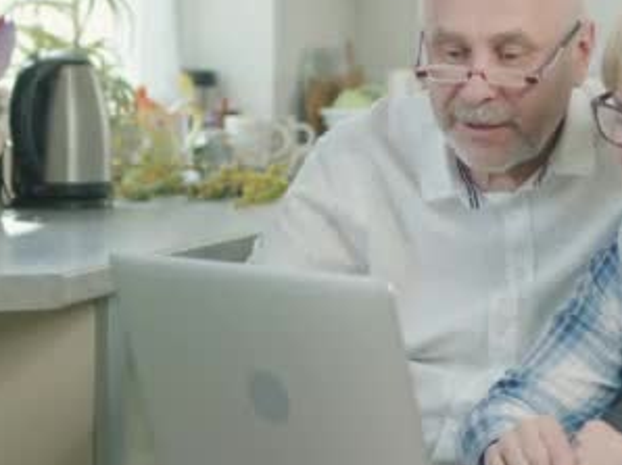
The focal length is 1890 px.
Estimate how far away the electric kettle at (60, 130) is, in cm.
293.2
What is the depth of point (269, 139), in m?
3.639
